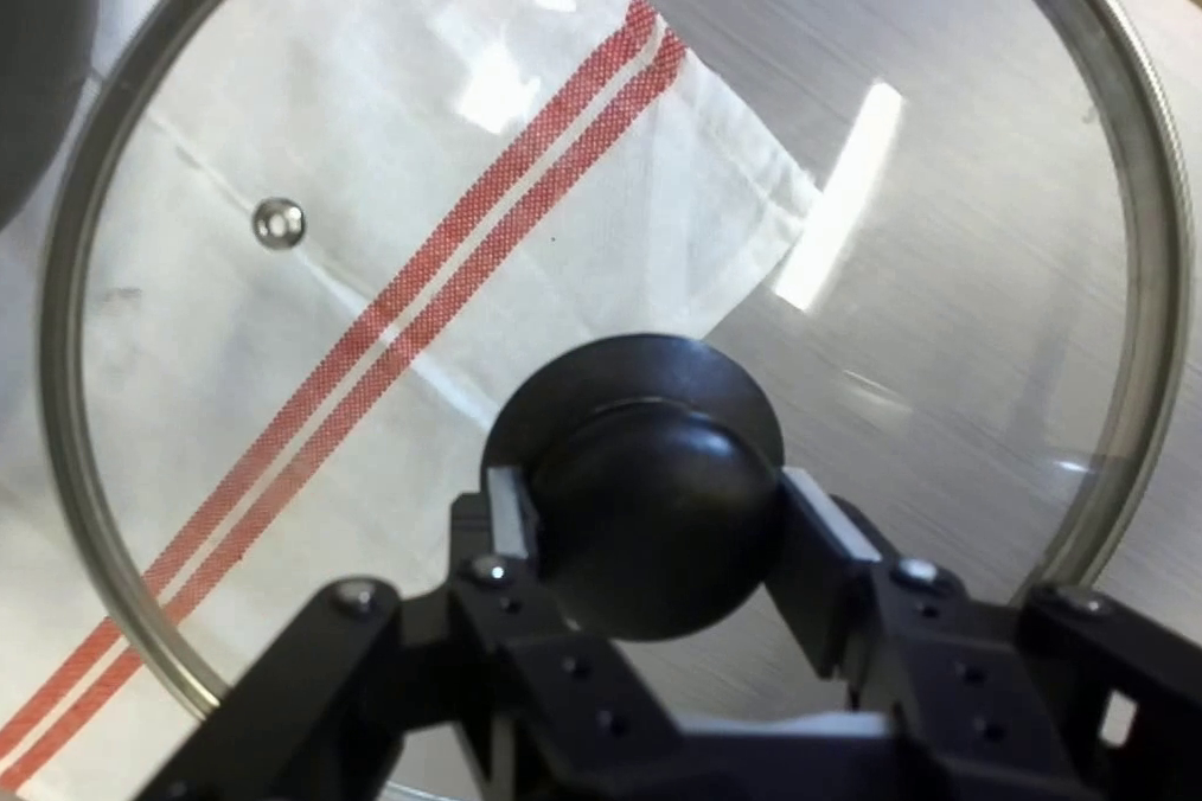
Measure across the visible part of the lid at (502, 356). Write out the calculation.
Actual size ≈ 24.5 cm
Opposite edges: (43, 356), (1180, 356)
Size in pixels = 1180 − 43 = 1137 px
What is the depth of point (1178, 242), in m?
0.178
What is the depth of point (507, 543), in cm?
13.6
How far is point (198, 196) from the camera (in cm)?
28.5
